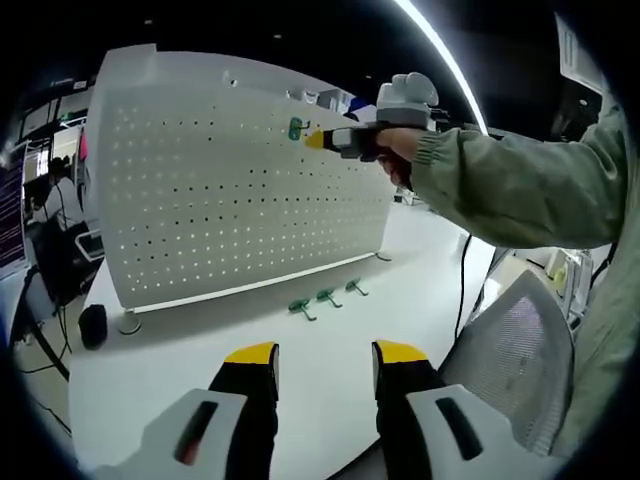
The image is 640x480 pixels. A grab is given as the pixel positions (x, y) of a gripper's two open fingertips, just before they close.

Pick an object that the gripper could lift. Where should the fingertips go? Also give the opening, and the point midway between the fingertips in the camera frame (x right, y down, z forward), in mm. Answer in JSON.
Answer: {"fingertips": [[296, 319], [301, 296]], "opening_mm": 68, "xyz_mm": [-43, 114, 371]}

